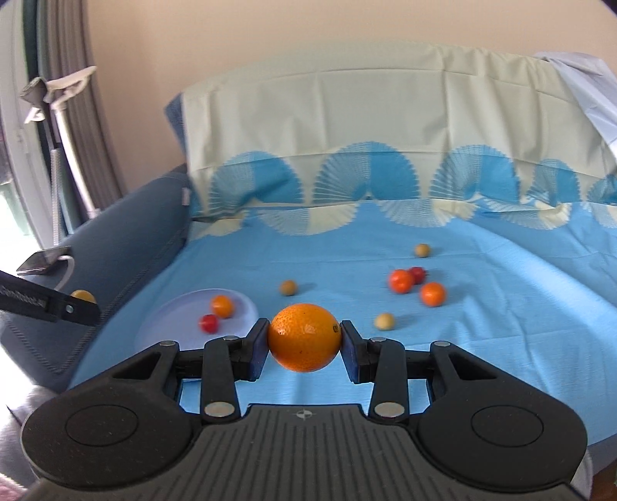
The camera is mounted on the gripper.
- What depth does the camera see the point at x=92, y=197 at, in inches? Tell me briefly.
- The estimated depth of the point at x=92, y=197 from the camera is 30.2 inches.
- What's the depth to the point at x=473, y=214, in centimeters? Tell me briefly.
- The estimated depth of the point at x=473, y=214 from the camera is 58.4 centimeters.
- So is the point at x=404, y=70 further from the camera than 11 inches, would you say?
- yes
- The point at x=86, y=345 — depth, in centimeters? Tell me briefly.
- The camera is separated from the point at x=86, y=345 by 36.4 centimeters.
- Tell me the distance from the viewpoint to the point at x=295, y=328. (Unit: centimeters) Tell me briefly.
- Seen from the camera, the point at x=295, y=328 lies at a depth of 11.9 centimeters.
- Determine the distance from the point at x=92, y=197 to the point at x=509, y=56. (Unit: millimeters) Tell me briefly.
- Measured point to point, the point at x=92, y=197 and the point at x=509, y=56 are 1341 millimeters apart.
